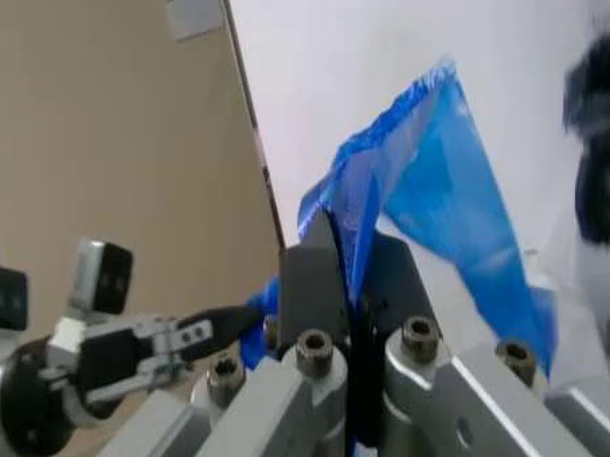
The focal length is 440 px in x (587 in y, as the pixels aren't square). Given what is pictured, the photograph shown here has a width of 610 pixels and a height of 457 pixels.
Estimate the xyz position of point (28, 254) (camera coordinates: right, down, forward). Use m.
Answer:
(-1.343, 0.095, 2.052)

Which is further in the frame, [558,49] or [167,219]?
[167,219]

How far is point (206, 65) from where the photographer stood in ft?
7.702

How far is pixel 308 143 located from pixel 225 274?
1.589 metres

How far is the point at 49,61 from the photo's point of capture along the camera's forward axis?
6.890ft

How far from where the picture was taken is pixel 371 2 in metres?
0.576

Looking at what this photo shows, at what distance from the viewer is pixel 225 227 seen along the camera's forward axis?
2.340 m

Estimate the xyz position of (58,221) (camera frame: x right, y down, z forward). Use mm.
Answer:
(-1220, -27, 2095)

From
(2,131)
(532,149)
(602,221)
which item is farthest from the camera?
(2,131)

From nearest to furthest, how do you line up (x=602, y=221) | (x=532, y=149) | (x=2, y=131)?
(x=602, y=221) < (x=532, y=149) < (x=2, y=131)

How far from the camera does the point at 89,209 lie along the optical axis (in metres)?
2.140

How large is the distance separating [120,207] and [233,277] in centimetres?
63.9

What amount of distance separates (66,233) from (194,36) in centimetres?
101.1

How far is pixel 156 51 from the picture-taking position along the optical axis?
2.268 m

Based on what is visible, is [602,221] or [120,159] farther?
[120,159]

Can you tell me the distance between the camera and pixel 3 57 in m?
2.040

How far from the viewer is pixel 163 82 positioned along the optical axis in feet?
7.455

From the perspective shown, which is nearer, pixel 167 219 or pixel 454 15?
pixel 454 15

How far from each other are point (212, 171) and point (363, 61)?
1.811 meters

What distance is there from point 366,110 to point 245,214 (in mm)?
1785

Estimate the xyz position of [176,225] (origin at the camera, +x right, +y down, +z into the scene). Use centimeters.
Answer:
(-67.7, -1.3, 226.7)

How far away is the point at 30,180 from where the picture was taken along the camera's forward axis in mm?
2060

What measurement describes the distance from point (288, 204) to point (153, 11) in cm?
172.0
